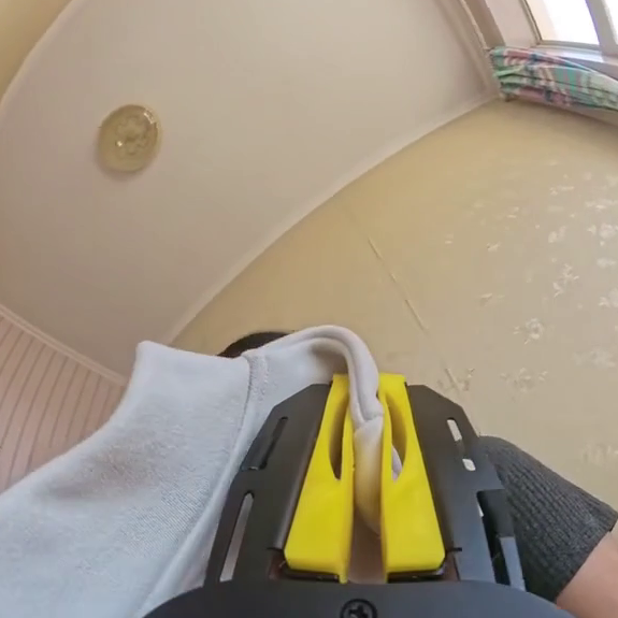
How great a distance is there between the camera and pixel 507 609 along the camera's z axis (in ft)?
0.089

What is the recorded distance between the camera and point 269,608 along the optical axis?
3.7cm

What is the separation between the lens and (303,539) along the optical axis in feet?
0.185

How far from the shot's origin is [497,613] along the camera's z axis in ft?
0.090

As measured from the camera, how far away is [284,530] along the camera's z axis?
2.30 inches

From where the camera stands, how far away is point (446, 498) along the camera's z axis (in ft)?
0.195

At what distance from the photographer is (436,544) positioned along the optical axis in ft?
0.161

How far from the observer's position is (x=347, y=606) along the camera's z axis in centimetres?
3.6

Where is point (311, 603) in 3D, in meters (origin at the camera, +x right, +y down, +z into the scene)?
(-0.002, 0.051, 0.037)

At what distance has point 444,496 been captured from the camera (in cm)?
6.0
